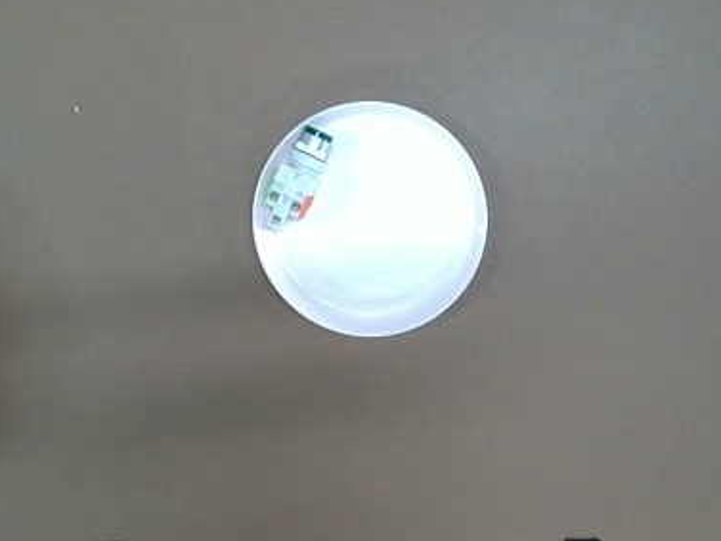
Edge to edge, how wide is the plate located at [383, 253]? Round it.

roughly 7 inches

